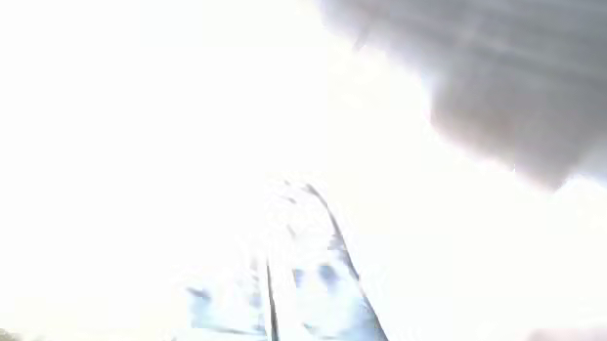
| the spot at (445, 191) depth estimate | 23.7 inches |
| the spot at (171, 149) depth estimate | 25.4 inches |
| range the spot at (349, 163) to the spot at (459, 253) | 5.1 inches |
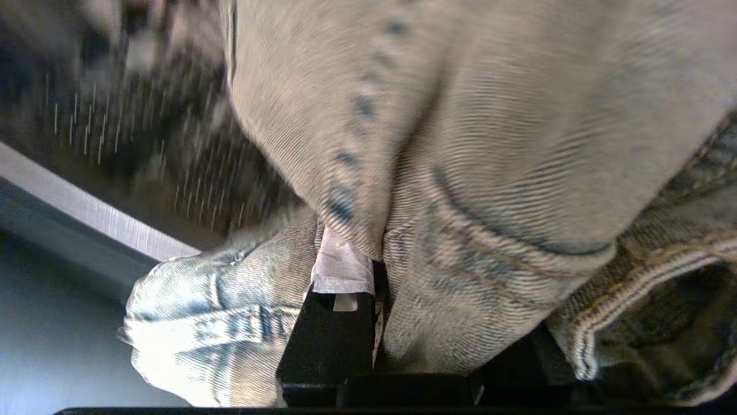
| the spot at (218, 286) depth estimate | 5.0 inches |
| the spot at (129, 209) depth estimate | 7.8 inches |
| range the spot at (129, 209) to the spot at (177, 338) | 4.1 inches |
